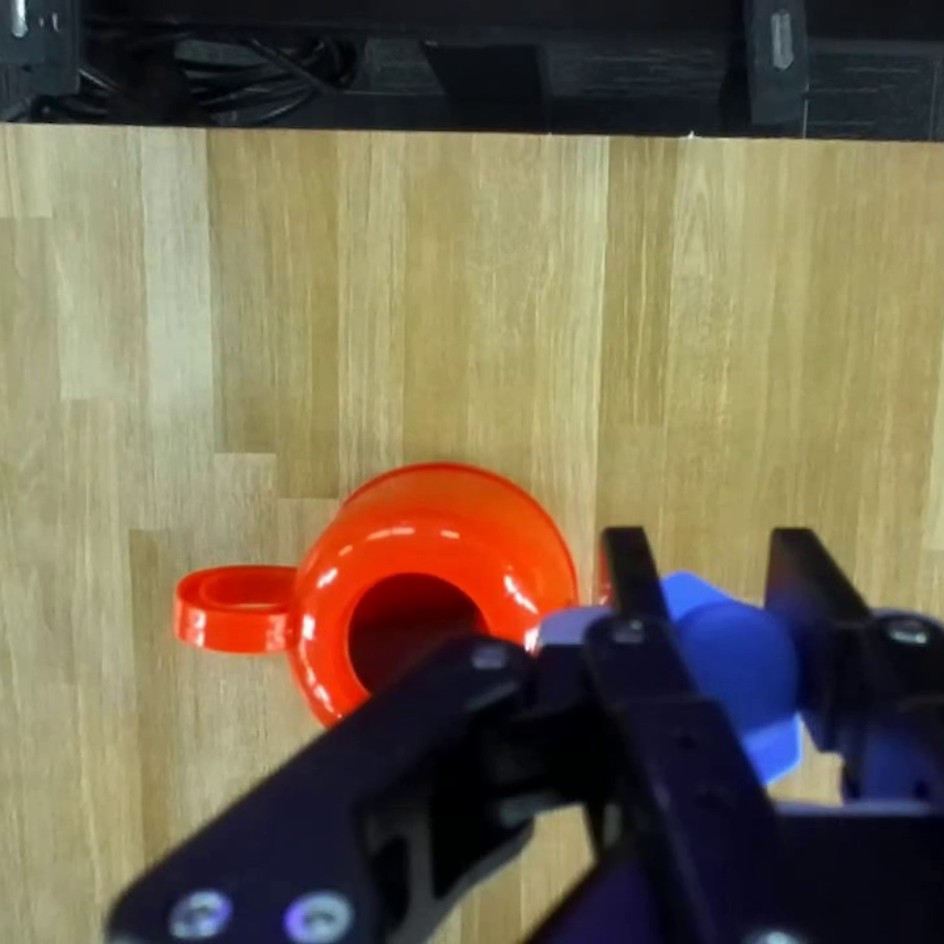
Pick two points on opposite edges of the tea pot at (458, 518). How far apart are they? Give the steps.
Physical size ≈ 13.2 cm
Opposite edges: (229, 653), (550, 516)
Size in pixels = √((550 - 229)² + (653 - 516)²) = 349 px
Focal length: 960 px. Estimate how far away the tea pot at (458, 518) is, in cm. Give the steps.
Depth = focal length · physical size / size in pixels = 960 · 13.2 / 349 = 36.3 cm
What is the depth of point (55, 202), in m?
0.400
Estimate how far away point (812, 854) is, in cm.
8.2
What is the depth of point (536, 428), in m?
0.406
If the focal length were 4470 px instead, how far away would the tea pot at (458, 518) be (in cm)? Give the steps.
Depth = focal length · physical size / size in pixels = 4470 · 13.2 / 349 = 169.1 cm
